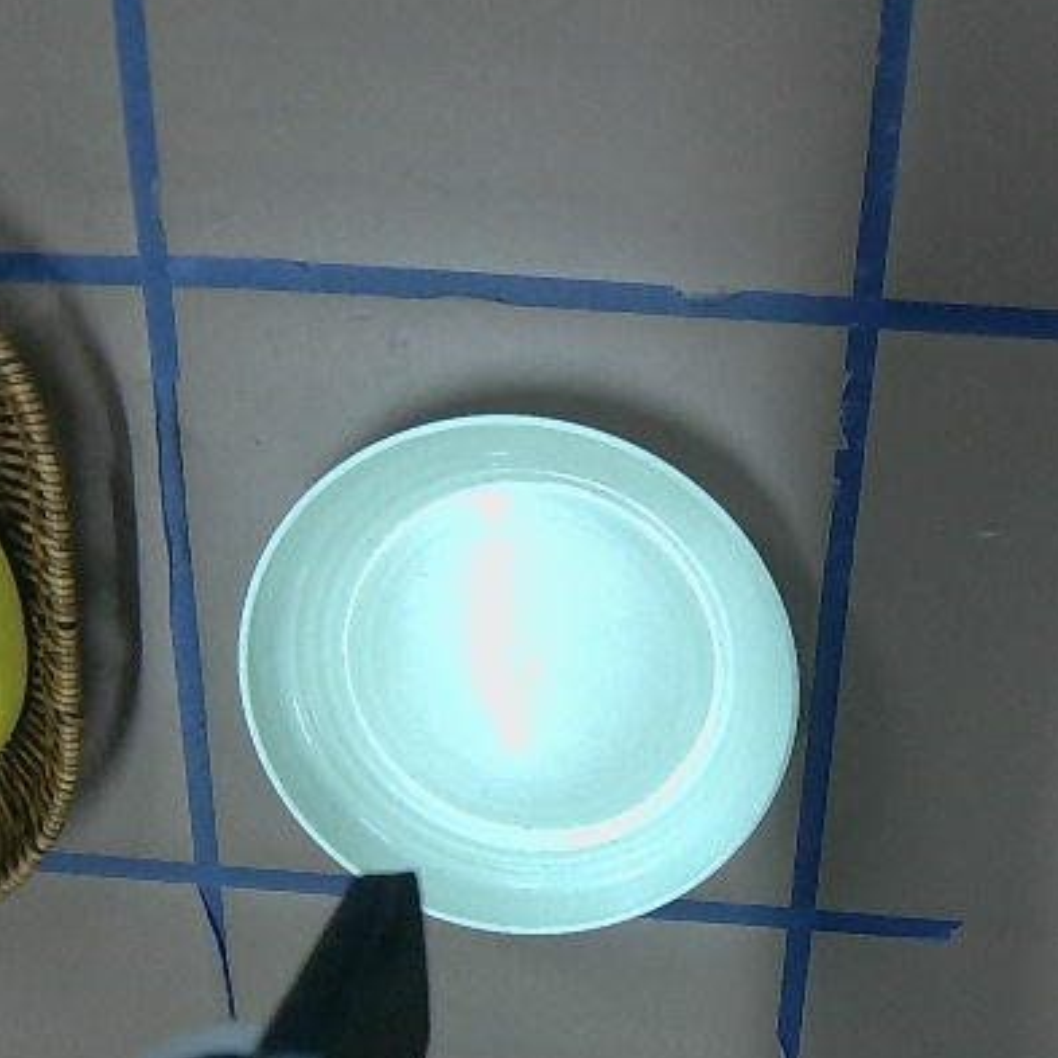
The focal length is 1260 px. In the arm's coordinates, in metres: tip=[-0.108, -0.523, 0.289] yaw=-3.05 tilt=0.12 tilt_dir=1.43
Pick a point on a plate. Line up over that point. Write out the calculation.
Plate: pixel (520, 671)
Where the gripper would land: (782, 444)
Gap right in the picture ≈ -0.095 m
Gap up in the picture ≈ -0.082 m
Picture right, in the arm's axes = (cos(yaw), sin(yaw)) = (cos(-3.05), sin(-3.05)) = (-0.996, -0.091)
Picture up, in the arm's axes = (-sin(yaw), cos(yaw)) = (0.091, -0.996)
Move = gap right × picture right + gap up × picture up = -0.095 × (-0.996, -0.091) + (-0.082) × (0.091, -0.996) = (0.087, 0.090) m
Target = tip + move = (-0.108, -0.523) + (0.087, 0.090) = (-0.021, -0.433) m
Distance to move = √(0.087² + 0.090²) = 0.125 m
Lined up already (within 0.02 m)? 0.125 ≥ 0.02, so no
